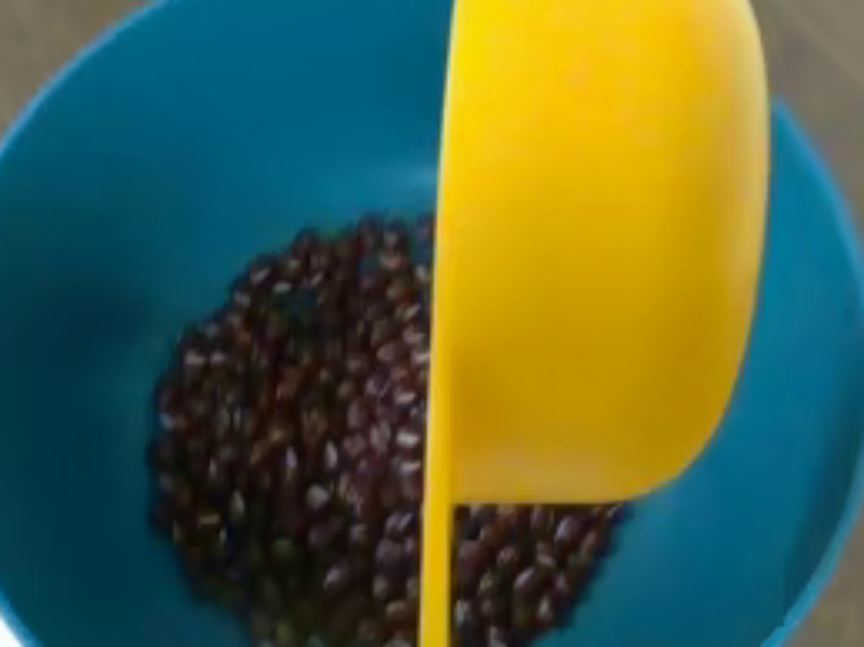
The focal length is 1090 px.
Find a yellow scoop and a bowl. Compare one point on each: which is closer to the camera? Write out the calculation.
Yellow scoop: pixel (602, 218), depth ~ 10.4 cm
Bowl: pixel (231, 128), depth ~ 24.3 cm
Compare the depths: 10.4 < 24.3
Closer to the camera: yellow scoop
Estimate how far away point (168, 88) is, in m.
0.226
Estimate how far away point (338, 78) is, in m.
0.244
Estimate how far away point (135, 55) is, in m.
0.217
